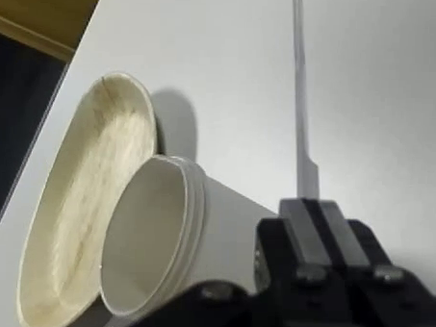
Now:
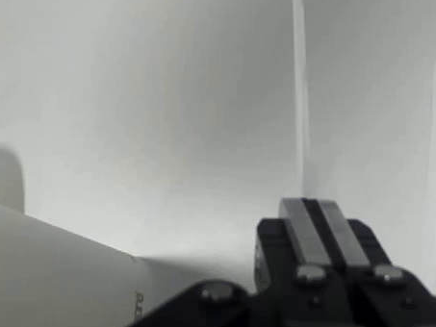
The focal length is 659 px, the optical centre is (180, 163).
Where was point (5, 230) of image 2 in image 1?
[222, 208]
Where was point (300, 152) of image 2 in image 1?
out of view
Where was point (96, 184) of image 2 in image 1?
[281, 155]
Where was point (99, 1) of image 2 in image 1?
out of view
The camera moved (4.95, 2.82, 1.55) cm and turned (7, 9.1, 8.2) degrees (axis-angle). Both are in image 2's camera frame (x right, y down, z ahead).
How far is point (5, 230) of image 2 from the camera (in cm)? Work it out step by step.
Match in image 1: (222, 208)
Lens distortion: small
Without the rotation = (222, 208) rotated by (-7, -9.1, -8.2) degrees = (129, 291)
Parallax in x = 129 - 5 = 124 px
Pixels from centre = 129 - 180 = -51 px
Depth = (focal length × move right - pixels from centre × move ahead) / parallax = (659 × 4.95 - (-51) × 1.55) / 124 = (3262.05 - (-79.05)) / 124 = 3341.1 / 124 = 26.9 cm
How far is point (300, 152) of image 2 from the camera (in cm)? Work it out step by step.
Match in image 1: out of view, so can't triangulate
Depth by eye ≈ 25.9 cm
